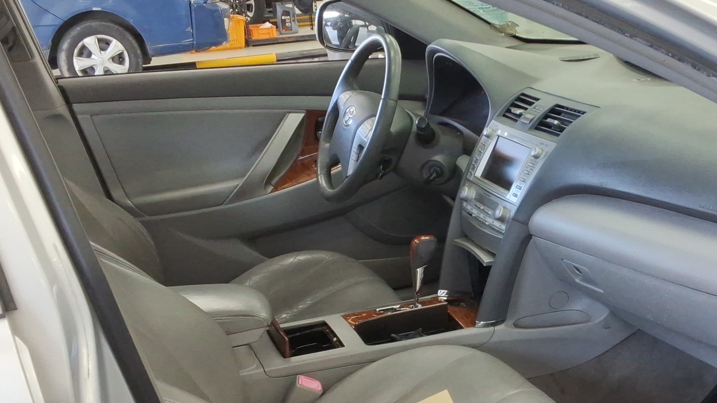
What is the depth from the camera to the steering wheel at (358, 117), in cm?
229.3
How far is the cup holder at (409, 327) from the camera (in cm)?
201.5
